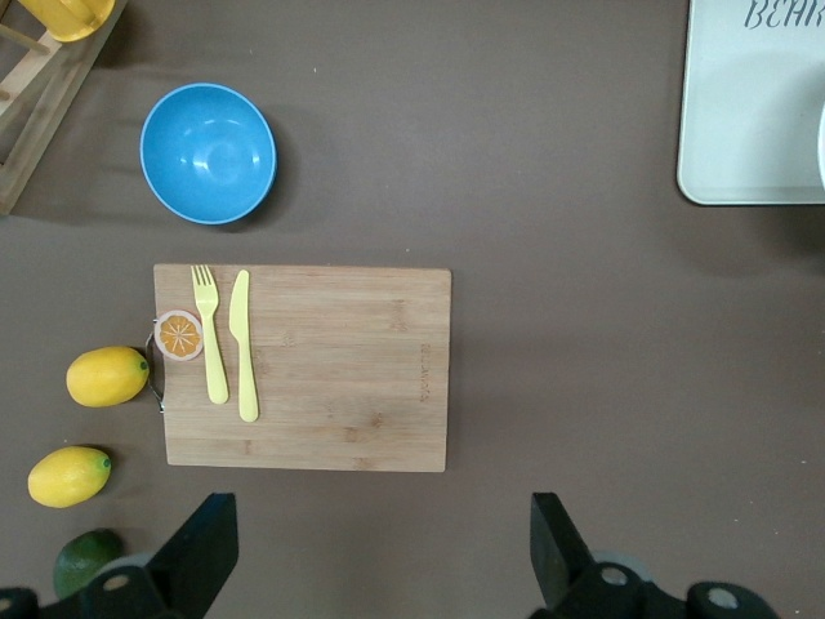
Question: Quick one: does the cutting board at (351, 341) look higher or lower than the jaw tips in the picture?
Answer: higher

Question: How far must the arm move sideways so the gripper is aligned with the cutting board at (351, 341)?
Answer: 2.5 inches to the left

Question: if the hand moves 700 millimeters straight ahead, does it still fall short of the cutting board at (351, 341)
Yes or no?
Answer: no

